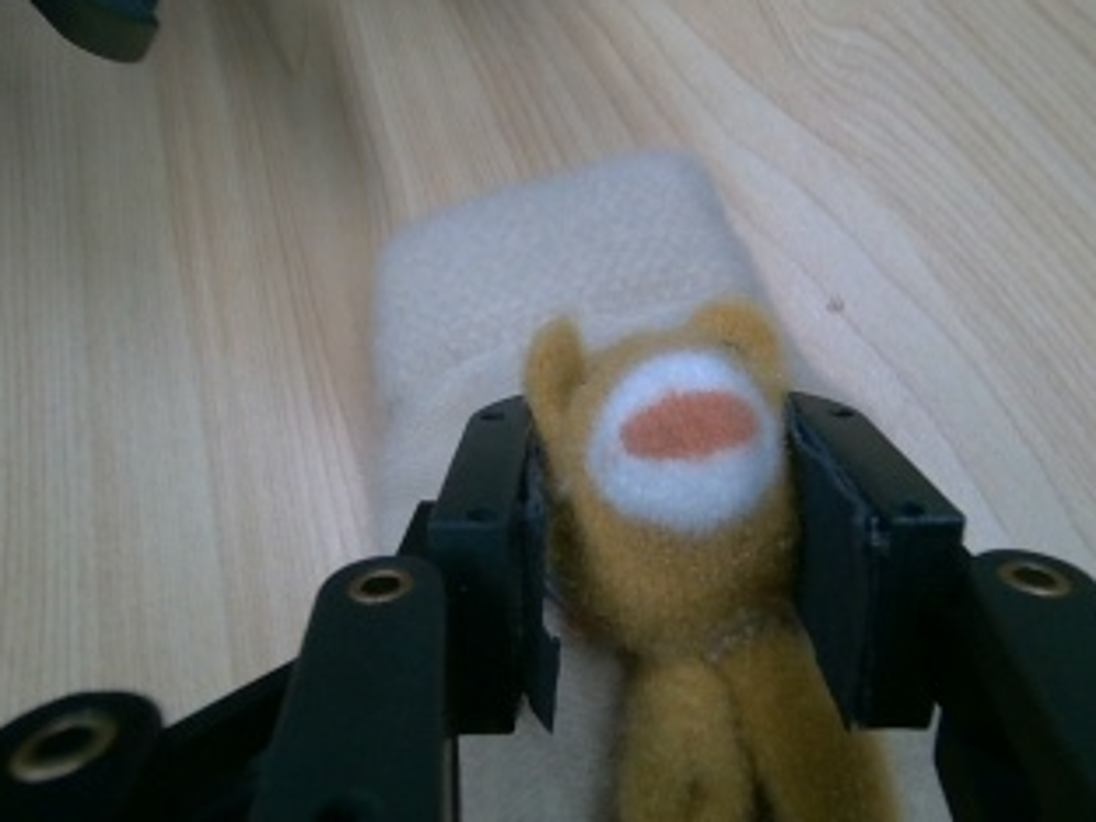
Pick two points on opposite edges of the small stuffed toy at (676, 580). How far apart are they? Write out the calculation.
True span: about 2.6 cm
Edges: (573, 606), (794, 551)
Apparent span = sqrt((794 - 573)^2 + (606 - 551)^2) = 228 px
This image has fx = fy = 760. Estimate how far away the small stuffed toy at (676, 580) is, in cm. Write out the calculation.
Depth = focal length * true span / apparent span = 760 * 2.6 / 228 = 8.7 cm
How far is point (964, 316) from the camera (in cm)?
17.7
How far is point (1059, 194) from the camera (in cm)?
19.0
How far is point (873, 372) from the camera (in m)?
0.173
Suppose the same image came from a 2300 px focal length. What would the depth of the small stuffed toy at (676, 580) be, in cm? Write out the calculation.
Depth = focal length * true span / apparent span = 2300 * 2.6 / 228 = 26.2 cm
